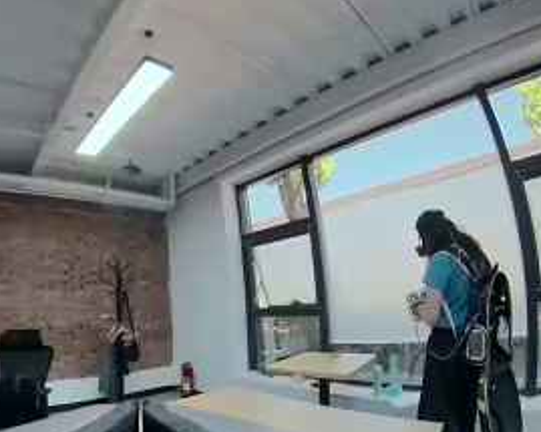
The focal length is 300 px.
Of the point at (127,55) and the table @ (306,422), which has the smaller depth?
table @ (306,422)
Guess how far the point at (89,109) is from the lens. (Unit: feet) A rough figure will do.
7
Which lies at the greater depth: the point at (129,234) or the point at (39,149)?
point at (129,234)
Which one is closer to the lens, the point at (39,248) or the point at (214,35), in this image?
point at (214,35)
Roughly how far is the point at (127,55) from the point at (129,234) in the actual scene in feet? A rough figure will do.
8
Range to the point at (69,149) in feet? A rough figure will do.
9
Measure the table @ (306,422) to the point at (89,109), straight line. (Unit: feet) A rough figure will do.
9
